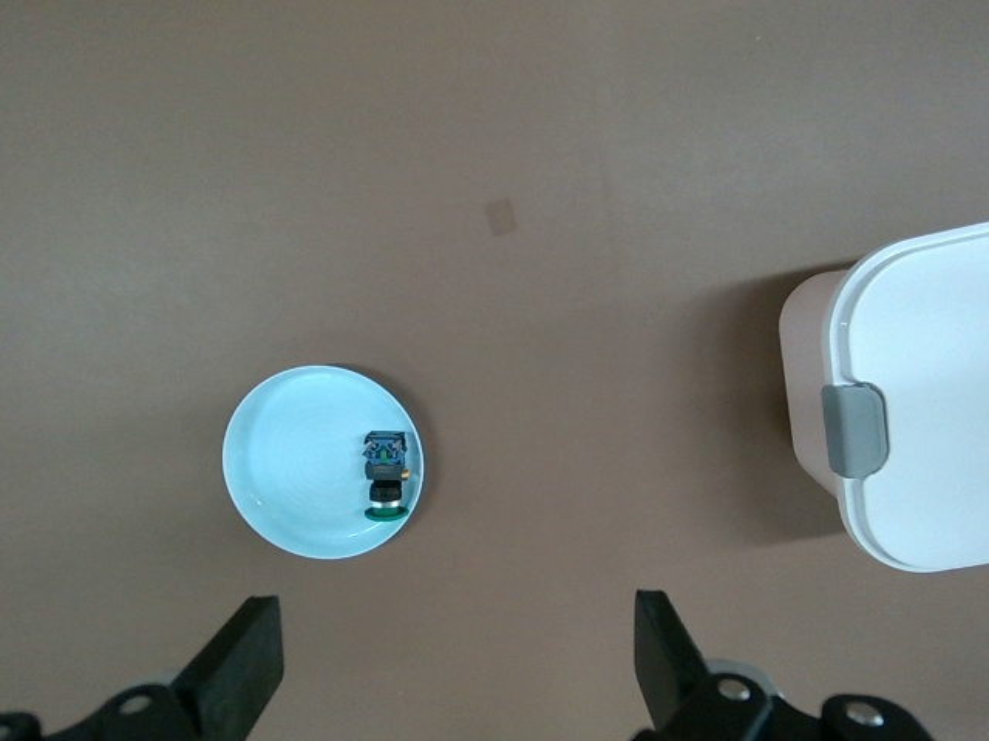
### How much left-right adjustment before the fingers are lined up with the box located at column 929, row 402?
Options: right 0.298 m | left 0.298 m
right 0.298 m

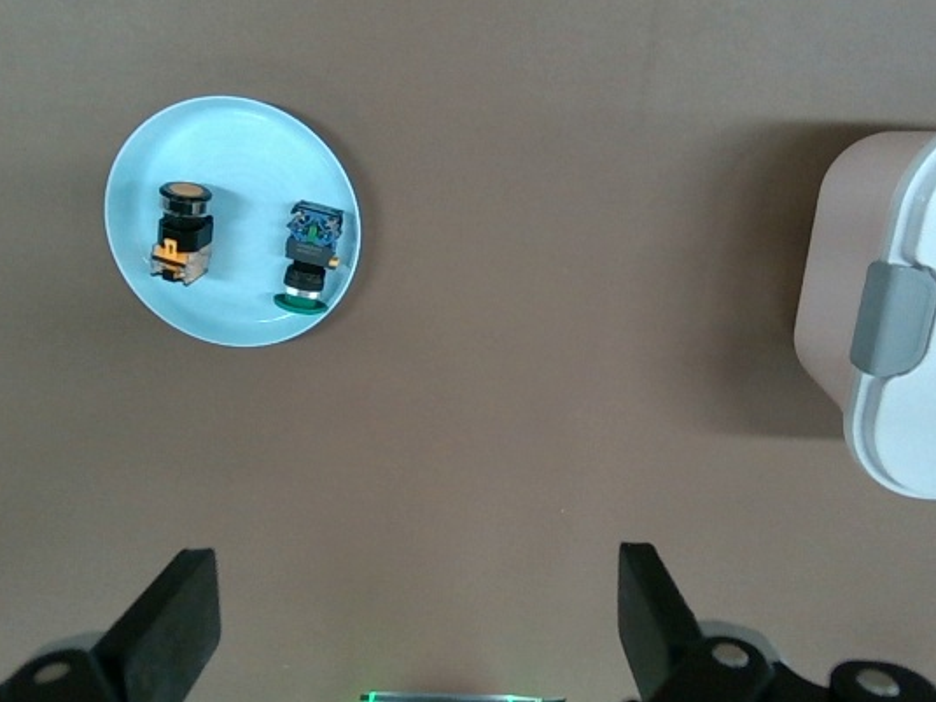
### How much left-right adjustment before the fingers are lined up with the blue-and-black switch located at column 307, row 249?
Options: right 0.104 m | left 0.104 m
left 0.104 m

